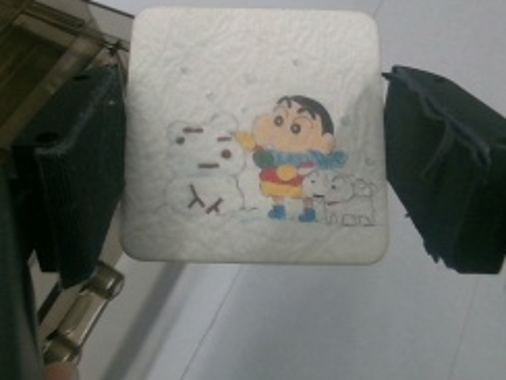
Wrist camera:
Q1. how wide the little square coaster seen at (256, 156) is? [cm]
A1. 5 cm.

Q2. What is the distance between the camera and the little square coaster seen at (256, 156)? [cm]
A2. 9 cm.

